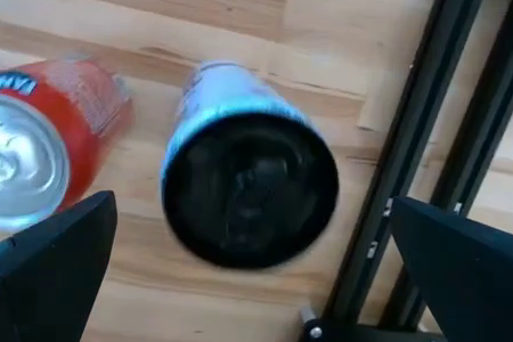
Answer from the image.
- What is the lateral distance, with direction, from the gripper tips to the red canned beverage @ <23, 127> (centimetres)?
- left: 8.5 cm
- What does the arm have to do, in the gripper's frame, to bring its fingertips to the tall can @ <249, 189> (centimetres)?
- left: 0.4 cm; up: 0.4 cm; forward: 0.5 cm
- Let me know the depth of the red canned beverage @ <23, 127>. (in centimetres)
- 13.4 cm
